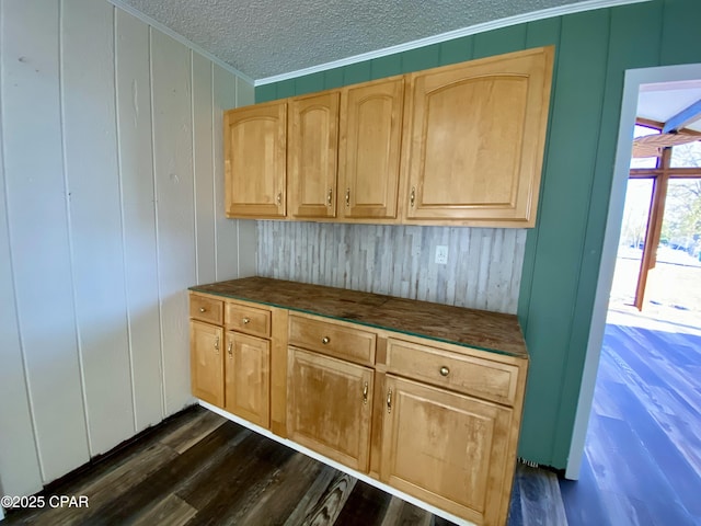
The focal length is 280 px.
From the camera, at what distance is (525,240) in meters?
1.56

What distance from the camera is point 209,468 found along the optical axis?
1586 millimetres

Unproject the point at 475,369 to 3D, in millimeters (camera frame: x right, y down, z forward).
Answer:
(518, 441, 1159)

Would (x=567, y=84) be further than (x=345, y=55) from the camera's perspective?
No

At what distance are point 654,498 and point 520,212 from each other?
1.70m

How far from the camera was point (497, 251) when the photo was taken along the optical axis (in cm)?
161

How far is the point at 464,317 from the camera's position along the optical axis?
1.51 metres

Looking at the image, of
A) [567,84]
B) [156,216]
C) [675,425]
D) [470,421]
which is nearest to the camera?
[470,421]

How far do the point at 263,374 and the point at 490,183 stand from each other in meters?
1.63

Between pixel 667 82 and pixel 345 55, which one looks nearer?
pixel 667 82

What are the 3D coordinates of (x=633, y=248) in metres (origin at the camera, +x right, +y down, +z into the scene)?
(4.77, -0.25, 4.73)

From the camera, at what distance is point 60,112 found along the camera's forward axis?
4.32 ft

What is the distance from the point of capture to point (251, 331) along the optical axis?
173 centimetres

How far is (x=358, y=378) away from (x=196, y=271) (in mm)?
1385

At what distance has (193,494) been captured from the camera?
1419 millimetres

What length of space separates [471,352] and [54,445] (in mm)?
2038

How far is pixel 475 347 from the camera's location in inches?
44.9

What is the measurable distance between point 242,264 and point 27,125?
1.37 meters

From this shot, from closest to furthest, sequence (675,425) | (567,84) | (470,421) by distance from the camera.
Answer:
(470,421), (567,84), (675,425)

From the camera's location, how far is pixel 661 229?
14.7 ft

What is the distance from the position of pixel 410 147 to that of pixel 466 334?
3.17 ft

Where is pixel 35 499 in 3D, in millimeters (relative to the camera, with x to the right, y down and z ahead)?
(-1489, 1116, 1327)

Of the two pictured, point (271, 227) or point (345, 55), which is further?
point (271, 227)
